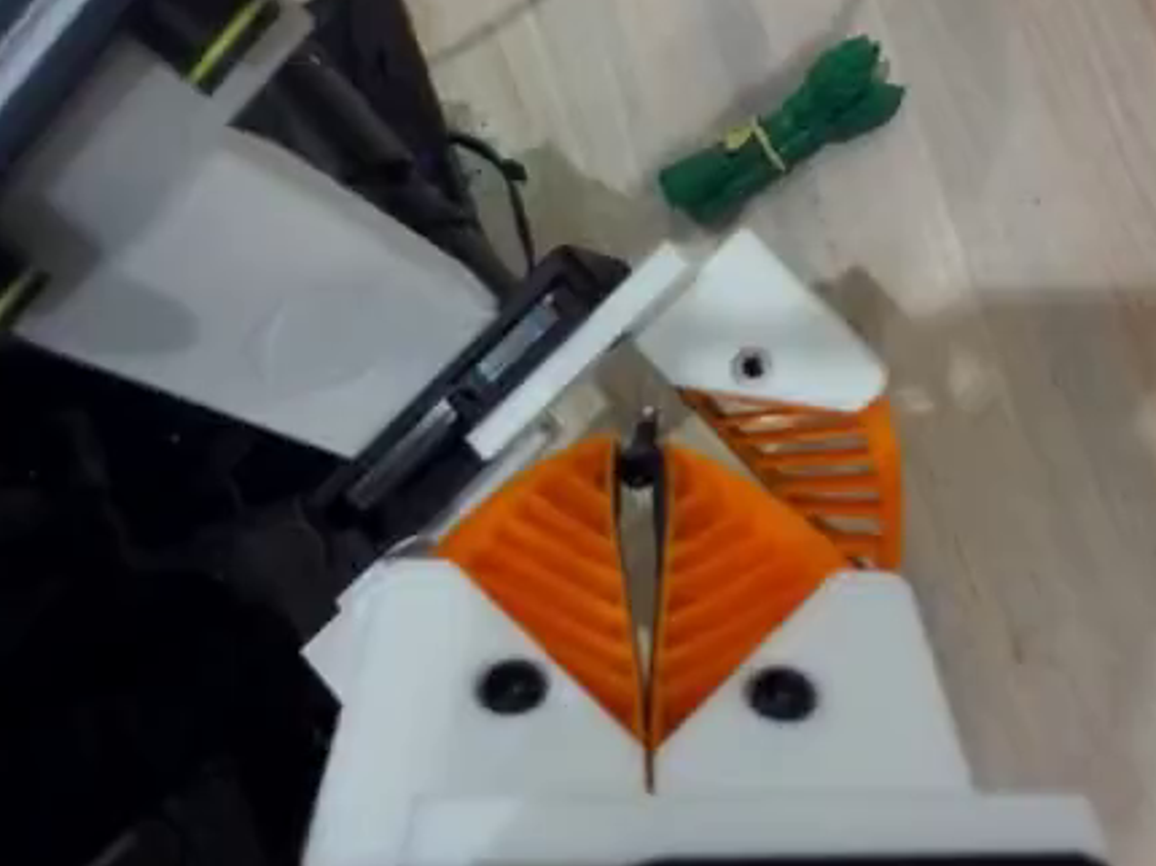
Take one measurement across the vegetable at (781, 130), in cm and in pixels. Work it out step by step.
True size ≈ 10.1 cm
Edge pixels: (665, 199), (887, 68)
Size in pixels = sqrt((887 - 665)^2 + (199 - 68)^2) = 258 px
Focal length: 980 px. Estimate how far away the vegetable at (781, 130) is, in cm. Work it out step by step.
Distance from the camera = focal length * true size / size in pixels = 980 * 10.1 / 258 = 38.4 cm
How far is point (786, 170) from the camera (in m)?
0.40
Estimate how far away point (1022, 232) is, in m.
0.38
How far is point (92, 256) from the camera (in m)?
0.18
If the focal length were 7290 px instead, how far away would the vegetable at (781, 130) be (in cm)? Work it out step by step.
Distance from the camera = focal length * true size / size in pixels = 7290 * 10.1 / 258 = 285.4 cm
